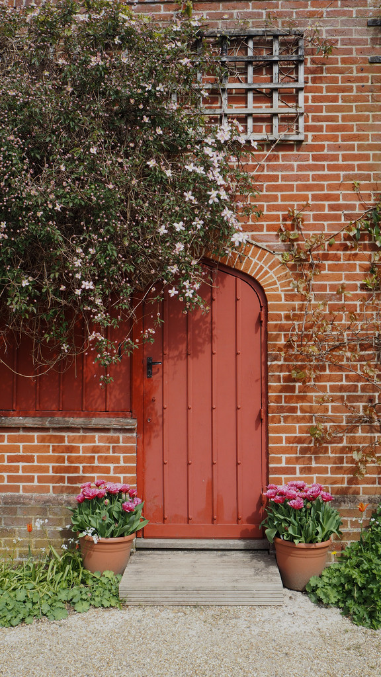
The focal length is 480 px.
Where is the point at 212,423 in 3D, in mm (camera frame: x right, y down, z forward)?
(184, 708, 4012)

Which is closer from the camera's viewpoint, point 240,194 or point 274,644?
point 274,644

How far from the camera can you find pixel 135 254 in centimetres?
365

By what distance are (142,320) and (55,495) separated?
1.61 metres

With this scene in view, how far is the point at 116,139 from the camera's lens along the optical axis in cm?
358

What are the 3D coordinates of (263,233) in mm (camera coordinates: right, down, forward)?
(606, -869, 3992)

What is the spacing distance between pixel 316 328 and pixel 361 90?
2.01m

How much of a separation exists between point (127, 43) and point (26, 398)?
9.57 ft

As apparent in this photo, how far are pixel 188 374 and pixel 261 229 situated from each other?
1.36 meters

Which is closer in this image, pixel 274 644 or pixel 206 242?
pixel 274 644

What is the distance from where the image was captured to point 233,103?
13.2ft

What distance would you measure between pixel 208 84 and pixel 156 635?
4058mm

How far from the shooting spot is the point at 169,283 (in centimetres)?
387

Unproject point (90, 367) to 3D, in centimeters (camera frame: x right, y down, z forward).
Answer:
(-85, 25, 407)

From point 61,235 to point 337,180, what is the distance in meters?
2.27

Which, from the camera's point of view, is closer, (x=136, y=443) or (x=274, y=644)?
(x=274, y=644)

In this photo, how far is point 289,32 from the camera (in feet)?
12.9

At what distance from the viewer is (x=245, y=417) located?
4.02 metres

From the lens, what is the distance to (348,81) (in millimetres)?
3973

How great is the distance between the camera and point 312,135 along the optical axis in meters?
3.98

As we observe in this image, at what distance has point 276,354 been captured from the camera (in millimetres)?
3951
